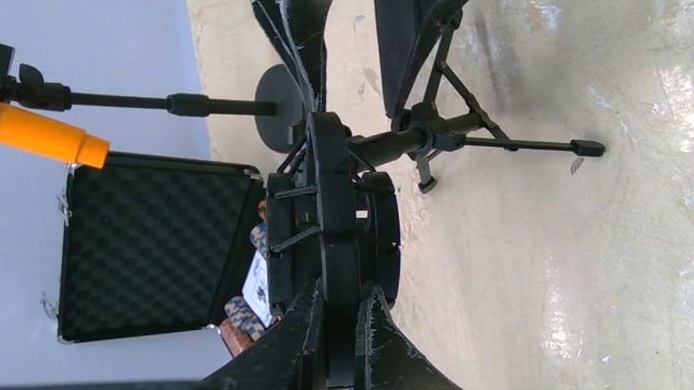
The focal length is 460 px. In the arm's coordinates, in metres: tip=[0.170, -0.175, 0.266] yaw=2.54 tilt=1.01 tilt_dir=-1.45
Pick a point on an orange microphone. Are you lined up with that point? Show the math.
Orange microphone: at (20, 129)
Spot straight below the gripper: (390, 279)
Error right in the image ≈ -0.345 m
Error up in the image ≈ 0.058 m
Image right, in the arm's axes = (cos(yaw), sin(yaw)) = (cos(2.54), sin(2.54)) = (-0.824, 0.566)
Image up, in the arm's axes = (-sin(yaw), cos(yaw)) = (-0.566, -0.824)
Move = error right · image right + error up · image up = -0.345 · (-0.824, 0.566) + 0.058 · (-0.566, -0.824) = (0.251, -0.243) m
Goal = tip + move = (0.170, -0.175) + (0.251, -0.243) = (0.421, -0.418) m
Length of the move = √(0.251² + (-0.243)²) = 0.349 m
Lined up (within 0.02 m)? 0.349 ≥ 0.02, so no
